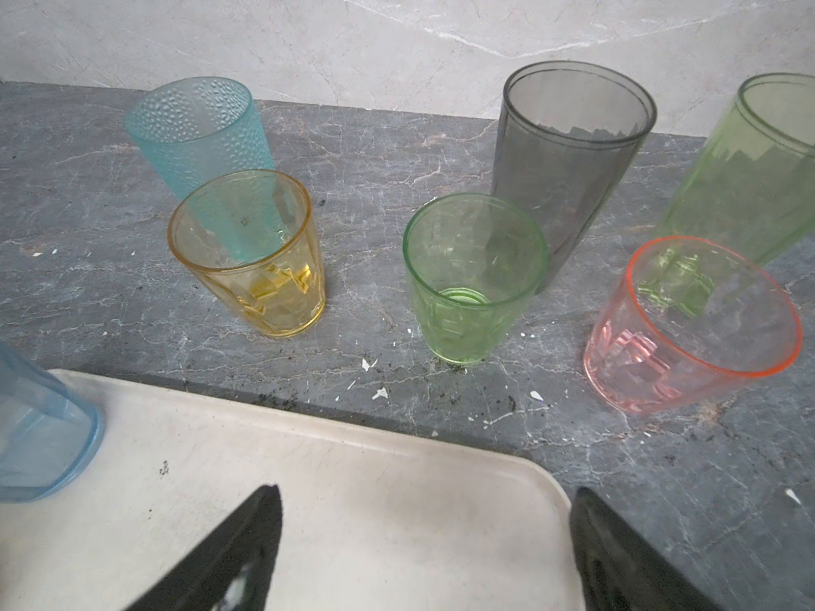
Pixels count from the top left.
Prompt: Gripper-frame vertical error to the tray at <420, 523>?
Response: It's 0.110 m down in the gripper's frame.

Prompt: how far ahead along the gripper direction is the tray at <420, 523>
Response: Roughly 0.064 m ahead of the tips.

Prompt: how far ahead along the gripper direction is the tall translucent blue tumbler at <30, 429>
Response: Roughly 0.074 m ahead of the tips.

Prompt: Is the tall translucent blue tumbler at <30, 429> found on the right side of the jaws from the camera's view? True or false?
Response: False

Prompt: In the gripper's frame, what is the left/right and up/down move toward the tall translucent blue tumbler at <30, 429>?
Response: Shift 0.206 m left and 0.048 m down.

